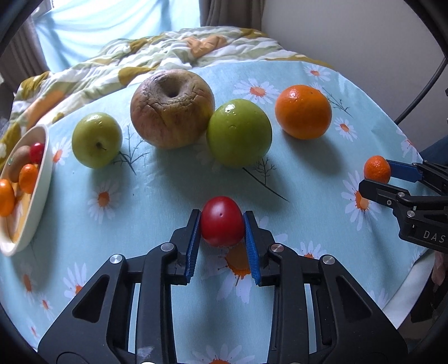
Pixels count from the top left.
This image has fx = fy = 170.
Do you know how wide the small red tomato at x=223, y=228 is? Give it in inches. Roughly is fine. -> Roughly 1 inch
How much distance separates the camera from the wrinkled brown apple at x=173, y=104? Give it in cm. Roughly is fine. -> Roughly 11 centimeters
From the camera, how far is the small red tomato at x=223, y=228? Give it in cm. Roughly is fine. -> Roughly 10 centimeters
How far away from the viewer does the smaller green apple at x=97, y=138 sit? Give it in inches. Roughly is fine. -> Roughly 5 inches
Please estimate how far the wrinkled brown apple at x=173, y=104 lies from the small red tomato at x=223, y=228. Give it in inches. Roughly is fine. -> Roughly 4 inches
